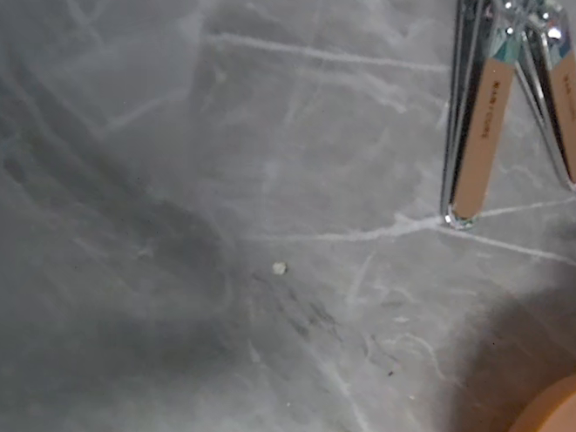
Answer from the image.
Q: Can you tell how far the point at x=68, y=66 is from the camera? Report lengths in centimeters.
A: 11 cm
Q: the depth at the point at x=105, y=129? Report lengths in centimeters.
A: 12 cm
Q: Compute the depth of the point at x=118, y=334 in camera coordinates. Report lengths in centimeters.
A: 12 cm
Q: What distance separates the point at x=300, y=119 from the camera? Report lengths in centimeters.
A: 13 cm
